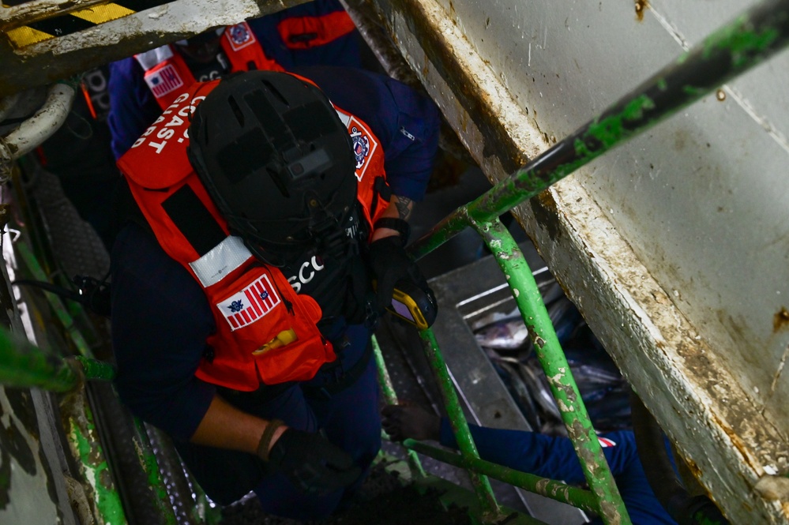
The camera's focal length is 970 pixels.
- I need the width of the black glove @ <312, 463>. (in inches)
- 4.0 inches
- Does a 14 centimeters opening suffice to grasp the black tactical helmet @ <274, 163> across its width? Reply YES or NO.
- NO
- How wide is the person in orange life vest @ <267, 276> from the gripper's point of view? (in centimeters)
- 54.6 centimeters
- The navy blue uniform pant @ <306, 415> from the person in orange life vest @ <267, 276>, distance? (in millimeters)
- 489 millimeters
